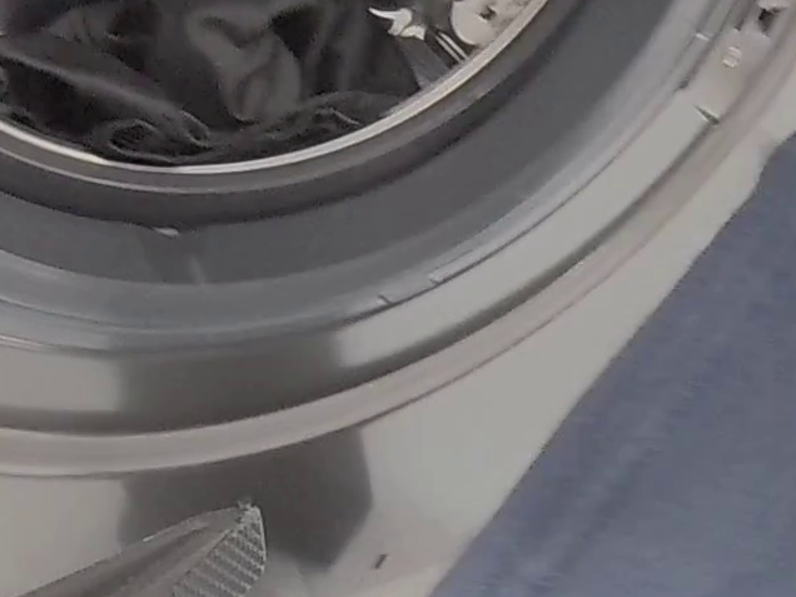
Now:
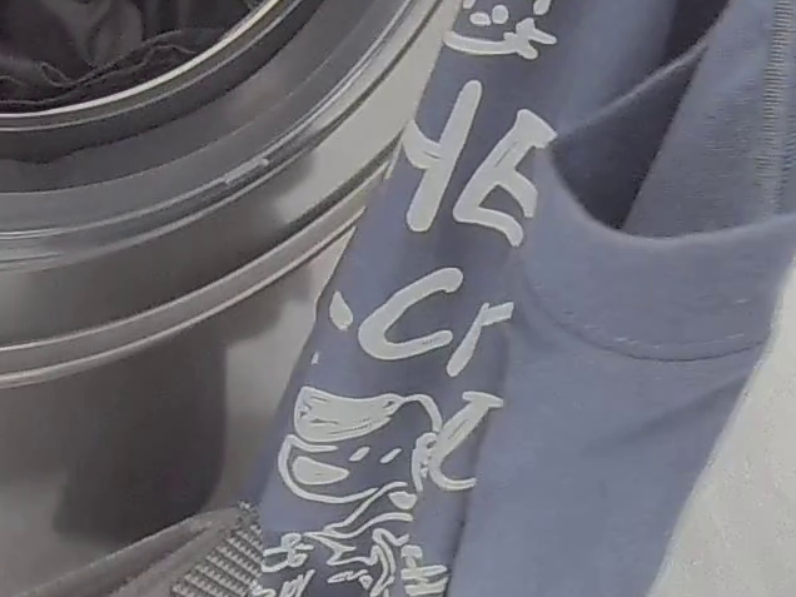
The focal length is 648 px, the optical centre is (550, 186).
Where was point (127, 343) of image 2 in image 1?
[235, 446]
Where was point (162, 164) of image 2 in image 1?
[314, 265]
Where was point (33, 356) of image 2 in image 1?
[126, 450]
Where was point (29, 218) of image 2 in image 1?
[149, 310]
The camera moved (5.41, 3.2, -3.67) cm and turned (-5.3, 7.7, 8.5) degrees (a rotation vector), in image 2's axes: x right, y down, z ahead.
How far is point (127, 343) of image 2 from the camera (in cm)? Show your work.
Match in image 1: (235, 446)
Lens distortion: too large to triangulate
Depth by eye ≈ 26.8 cm
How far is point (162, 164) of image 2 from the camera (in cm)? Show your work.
Match in image 1: (314, 265)
Lens distortion: too large to triangulate
Depth by eye ≈ 24.8 cm
